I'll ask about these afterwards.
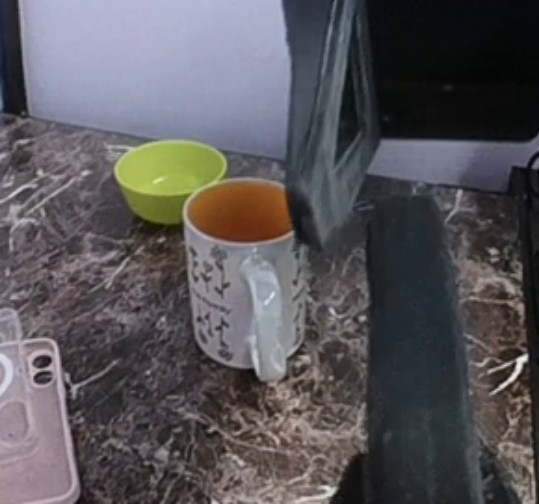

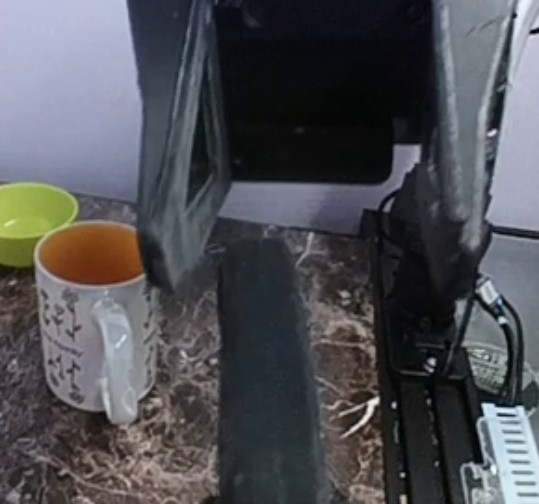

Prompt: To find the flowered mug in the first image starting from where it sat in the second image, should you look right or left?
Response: right

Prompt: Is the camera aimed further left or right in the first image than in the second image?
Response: left

